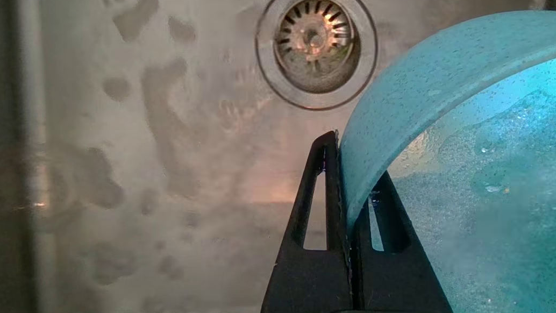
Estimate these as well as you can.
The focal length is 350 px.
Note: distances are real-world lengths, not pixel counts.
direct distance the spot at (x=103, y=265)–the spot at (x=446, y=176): 0.290 meters.
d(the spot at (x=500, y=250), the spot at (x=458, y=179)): 0.043 meters.
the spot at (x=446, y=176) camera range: 0.170 meters.
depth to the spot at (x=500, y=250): 0.169 meters.
